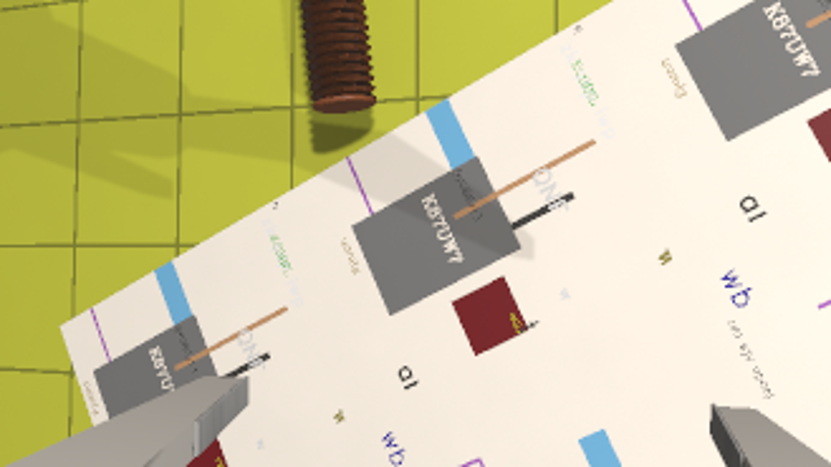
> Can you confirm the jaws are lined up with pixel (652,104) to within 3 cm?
nope
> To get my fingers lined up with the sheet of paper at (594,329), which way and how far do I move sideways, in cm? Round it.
3 cm to the right
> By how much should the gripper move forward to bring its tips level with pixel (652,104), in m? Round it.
0.08 m
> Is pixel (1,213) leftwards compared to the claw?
yep
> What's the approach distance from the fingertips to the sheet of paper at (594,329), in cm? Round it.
7 cm
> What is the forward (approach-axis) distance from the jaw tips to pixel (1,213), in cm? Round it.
14 cm
